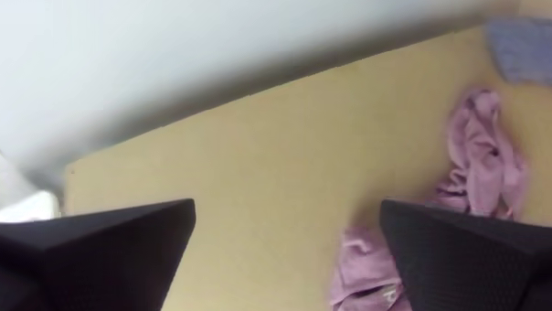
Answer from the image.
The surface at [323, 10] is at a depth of 678 mm.
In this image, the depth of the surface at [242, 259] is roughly 407 mm.
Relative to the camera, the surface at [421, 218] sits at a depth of 80 mm.
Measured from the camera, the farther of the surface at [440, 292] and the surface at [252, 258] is the surface at [252, 258].
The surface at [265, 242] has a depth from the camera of 415 mm.
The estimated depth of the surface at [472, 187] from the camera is 356 mm.
